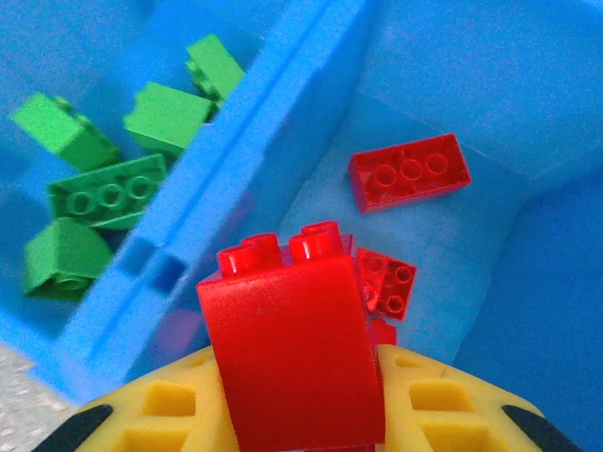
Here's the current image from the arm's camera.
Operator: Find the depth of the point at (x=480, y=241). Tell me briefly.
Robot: Roughly 227 mm.
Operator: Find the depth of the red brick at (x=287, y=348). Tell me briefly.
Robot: Roughly 71 mm.
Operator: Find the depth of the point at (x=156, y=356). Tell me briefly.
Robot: Roughly 115 mm.
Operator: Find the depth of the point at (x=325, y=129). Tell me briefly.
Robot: Roughly 195 mm.
